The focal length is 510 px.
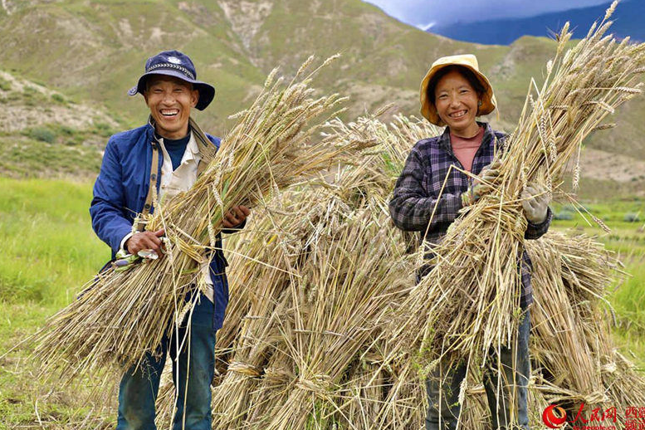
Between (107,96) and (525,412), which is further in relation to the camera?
(107,96)

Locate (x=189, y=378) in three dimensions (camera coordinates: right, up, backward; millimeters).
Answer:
(-533, -658, -2069)

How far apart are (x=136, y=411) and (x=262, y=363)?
2.74 feet

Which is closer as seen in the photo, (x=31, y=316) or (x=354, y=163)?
(x=354, y=163)

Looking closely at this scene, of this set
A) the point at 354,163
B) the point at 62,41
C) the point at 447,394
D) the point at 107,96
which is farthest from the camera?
the point at 62,41

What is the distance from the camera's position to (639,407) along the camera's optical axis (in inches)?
113

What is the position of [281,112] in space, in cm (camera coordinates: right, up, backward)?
(-16, 41, -205)

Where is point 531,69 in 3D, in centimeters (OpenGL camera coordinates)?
(1995, 1390, -4898)

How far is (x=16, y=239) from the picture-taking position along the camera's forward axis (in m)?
6.01

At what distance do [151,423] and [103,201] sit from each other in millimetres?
903

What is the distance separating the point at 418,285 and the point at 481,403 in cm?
94

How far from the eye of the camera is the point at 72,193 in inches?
438

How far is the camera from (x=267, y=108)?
2038mm

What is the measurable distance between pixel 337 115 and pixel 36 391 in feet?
7.95

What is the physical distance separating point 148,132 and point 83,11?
3118 inches

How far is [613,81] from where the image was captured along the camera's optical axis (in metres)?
1.84

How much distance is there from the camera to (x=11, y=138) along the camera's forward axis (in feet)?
72.1

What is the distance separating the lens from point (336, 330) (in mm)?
2563

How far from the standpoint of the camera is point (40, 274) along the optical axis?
528 centimetres

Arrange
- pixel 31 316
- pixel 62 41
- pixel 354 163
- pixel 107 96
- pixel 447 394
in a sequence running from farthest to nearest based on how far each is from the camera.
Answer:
pixel 62 41 > pixel 107 96 > pixel 31 316 > pixel 354 163 > pixel 447 394

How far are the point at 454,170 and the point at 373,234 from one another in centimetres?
87

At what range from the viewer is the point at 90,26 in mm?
66028
